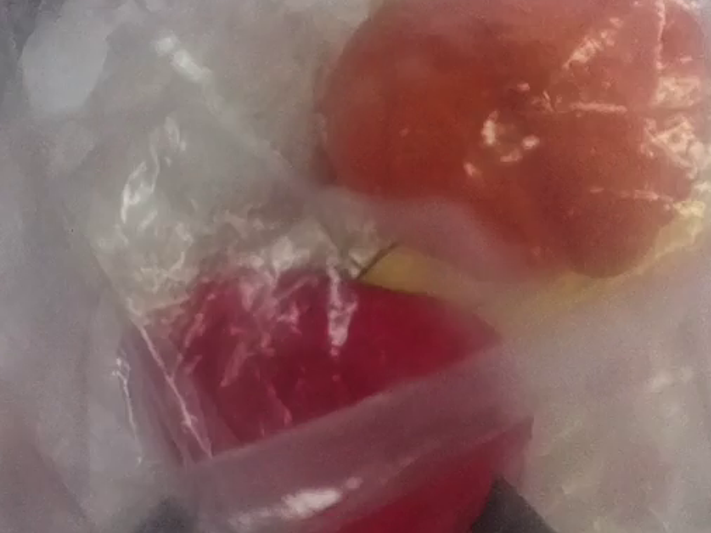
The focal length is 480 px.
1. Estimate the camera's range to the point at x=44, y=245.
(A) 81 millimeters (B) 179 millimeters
(B) 179 millimeters
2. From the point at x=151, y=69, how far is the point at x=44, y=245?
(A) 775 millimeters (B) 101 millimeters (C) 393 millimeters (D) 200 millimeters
(B) 101 millimeters
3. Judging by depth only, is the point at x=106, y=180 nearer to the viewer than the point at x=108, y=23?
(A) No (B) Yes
(B) Yes
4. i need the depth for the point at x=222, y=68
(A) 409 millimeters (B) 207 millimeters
(B) 207 millimeters
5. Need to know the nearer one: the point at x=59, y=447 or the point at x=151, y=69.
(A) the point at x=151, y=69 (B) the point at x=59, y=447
(B) the point at x=59, y=447
